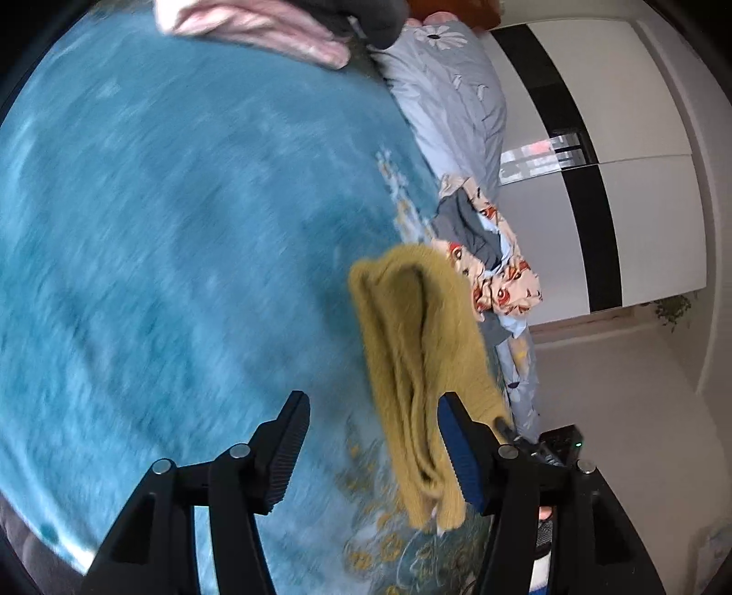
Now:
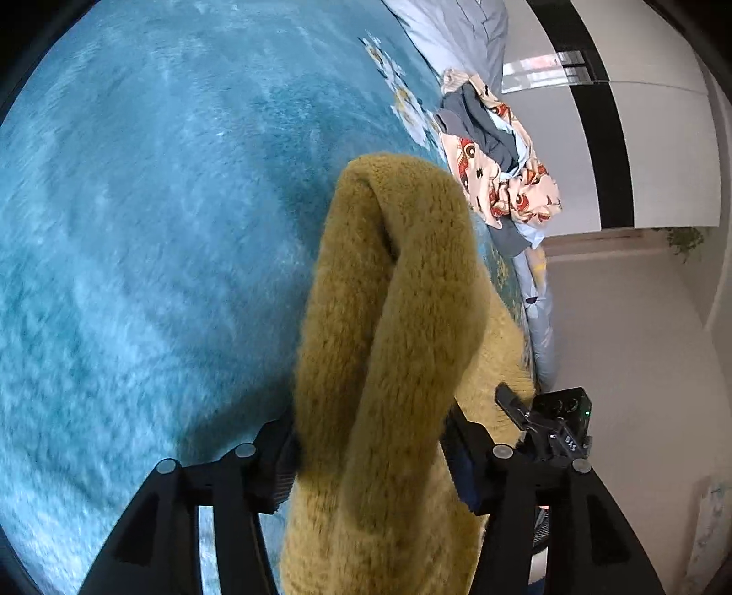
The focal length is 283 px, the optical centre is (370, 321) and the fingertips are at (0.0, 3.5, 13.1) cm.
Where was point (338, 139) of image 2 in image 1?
[351, 256]
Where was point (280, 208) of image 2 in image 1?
[314, 308]
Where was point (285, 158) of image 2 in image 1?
[318, 271]
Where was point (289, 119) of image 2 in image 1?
[321, 241]
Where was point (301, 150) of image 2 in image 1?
[328, 266]
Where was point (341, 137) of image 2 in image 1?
[353, 254]
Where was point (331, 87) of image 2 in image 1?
[349, 209]
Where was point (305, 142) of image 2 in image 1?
[330, 259]
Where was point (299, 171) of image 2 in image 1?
[327, 281]
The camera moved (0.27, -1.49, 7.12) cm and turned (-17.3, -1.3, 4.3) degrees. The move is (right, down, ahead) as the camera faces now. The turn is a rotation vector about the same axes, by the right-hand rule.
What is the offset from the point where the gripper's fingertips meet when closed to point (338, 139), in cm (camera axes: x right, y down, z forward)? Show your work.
Match in image 1: (351, 256)
Lens distortion: too large to triangulate
Depth by eye ≈ 15.2 cm
Right of the camera ≈ -2.0 cm
Down from the camera ≈ -11.6 cm
Offset = (right, down, depth) - fingertips = (-2.0, -11.6, 15.2) - (0.0, 3.5, 13.1) = (-2.0, -15.1, 2.1) cm
Would closing now pinch that exact spot? no
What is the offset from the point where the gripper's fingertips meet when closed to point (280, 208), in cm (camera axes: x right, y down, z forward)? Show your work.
Match in image 1: (314, 308)
Lens distortion: too large to triangulate
Depth by eye ≈ 11.6 cm
Right of the camera ≈ -4.0 cm
Down from the camera ≈ -5.1 cm
Offset = (right, down, depth) - fingertips = (-4.0, -5.1, 11.6) - (0.0, 3.5, 13.1) = (-4.0, -8.6, -1.5) cm
Would closing now pinch that exact spot? no
